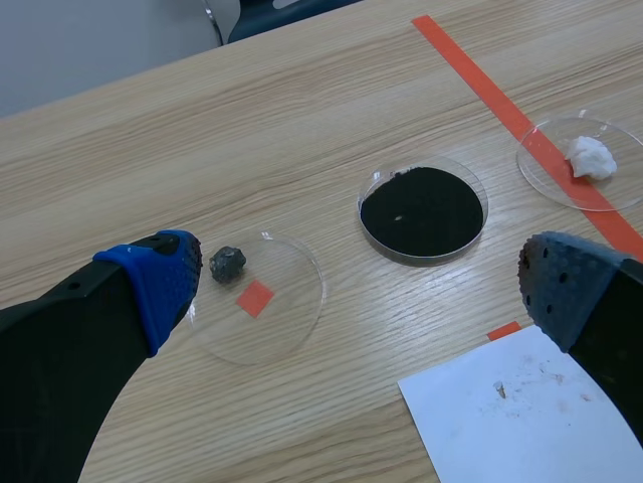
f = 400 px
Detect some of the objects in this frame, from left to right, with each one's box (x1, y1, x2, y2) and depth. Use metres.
- clear petri dish: [188, 231, 326, 365]; 0.254 m
- dark gray rock: [209, 247, 246, 284]; 0.254 m
- clear petri dish: [357, 155, 488, 267]; 0.302 m
- black powder: [361, 167, 483, 257]; 0.277 m
- white paper sheet: [399, 326, 643, 483]; 0.208 m
- clear petri dish: [516, 110, 643, 211]; 0.269 m
- white cotton ball: [566, 136, 617, 180]; 0.271 m

